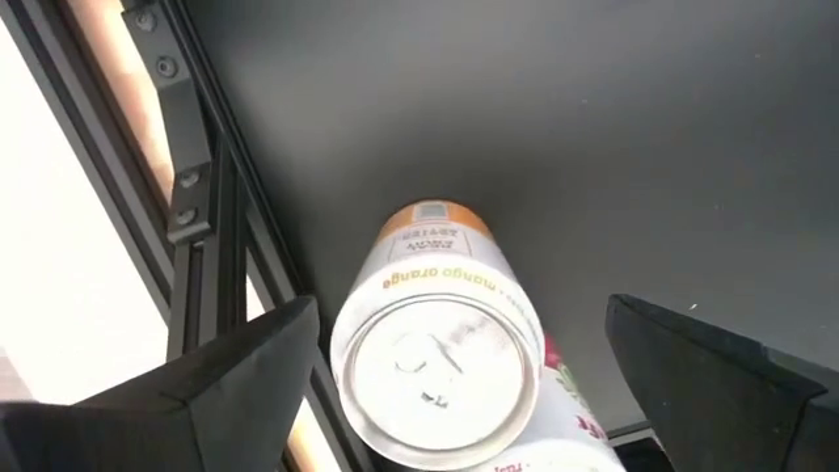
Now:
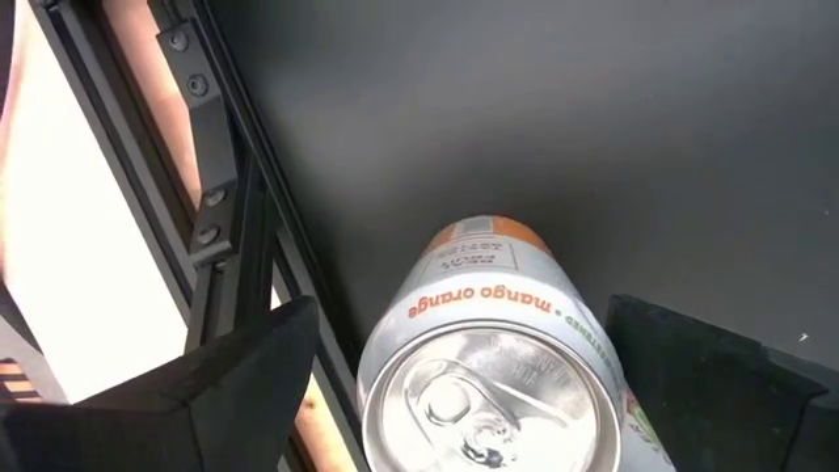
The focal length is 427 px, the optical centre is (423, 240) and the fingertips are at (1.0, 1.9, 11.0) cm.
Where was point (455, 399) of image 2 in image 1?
[416, 354]
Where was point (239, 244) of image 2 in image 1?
[216, 224]
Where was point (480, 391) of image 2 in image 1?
[436, 349]
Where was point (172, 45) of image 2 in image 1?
[139, 25]
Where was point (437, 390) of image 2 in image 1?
[402, 346]
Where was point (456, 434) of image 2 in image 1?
[415, 382]
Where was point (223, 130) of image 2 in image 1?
[195, 114]
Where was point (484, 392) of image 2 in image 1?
[439, 349]
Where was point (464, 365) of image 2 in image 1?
[426, 328]
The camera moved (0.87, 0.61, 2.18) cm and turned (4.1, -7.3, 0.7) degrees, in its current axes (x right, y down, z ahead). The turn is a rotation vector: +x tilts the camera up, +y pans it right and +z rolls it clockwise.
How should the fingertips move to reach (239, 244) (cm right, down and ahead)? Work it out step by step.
In image 1: (216, 224)
Lens distortion: small
Corrected for the turn = (216, 224) rotated by (-4.1, 7.3, -0.7) degrees = (280, 257)
Parallax in x = 280 - 239 = 41 px
Pixels from centre = 280 - 423 = -143 px
Depth = (focal length · move right - pixels from centre · move ahead) / parallax = (427 · 0.87 - (-143) · 2.18) / 41 = (371.49 - (-311.74)) / 41 = 683.23 / 41 = 16.7 cm
Right of the camera = (x - centre x) · depth / focal length = (239 - 423) · 16.7 / 427 = -7.2 cm
Down from the camera = (y - centre y) · depth / focal length = (244 - 240) · 16.7 / 427 = 0.2 cm
From the fingertips = (right, down, depth) - fingertips = (-7.2, 0.2, 16.7) - (1.0, 1.9, 11.0) = (-8.2, -1.7, 5.7) cm
If I closed now, would that point be between the fingertips? no
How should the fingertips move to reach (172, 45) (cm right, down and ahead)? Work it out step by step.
In image 1: (139, 25)
Lens distortion: small
Corrected for the turn = (139, 25) rotated by (-4.1, 7.3, -0.7) degrees = (217, 78)
Parallax in x = 217 - 172 = 45 px
Pixels from centre = 217 - 423 = -206 px
Depth = (focal length · move right - pixels from centre · move ahead) / parallax = (427 · 0.87 - (-206) · 2.18) / 45 = (371.49 - (-449.08)) / 45 = 820.57 / 45 = 18.2 cm
Right of the camera ≈ -10.9 cm
Down from the camera ≈ -8.5 cm
From the fingertips = (right, down, depth) - fingertips = (-10.9, -8.5, 18.2) - (1.0, 1.9, 11.0) = (-11.9, -10.4, 7.2) cm
If I closed now, would that point be between the fingertips? no
